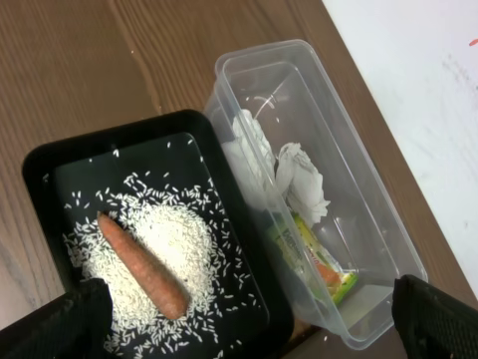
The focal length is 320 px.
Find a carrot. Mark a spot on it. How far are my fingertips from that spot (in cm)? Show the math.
Where the fingertips would meet: pixel (246, 294), depth ~ 9.5 cm
Carrot: pixel (143, 266), depth ~ 31.4 cm
Ahead = object depth - fingertip depth = 31.4 - 9.5 = 21.9 cm
Right of the fingertips ~ -10.2 cm
Down from the fingertips ~ 5.1 cm
Straight-line distance = sqrt(ahead**2 + right**2 + down**2) = sqrt(21.9**2 + (-10.2)**2 + 5.1**2) = 24.7 cm
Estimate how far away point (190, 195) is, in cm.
37.3
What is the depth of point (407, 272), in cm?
37.0
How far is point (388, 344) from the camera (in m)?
0.432
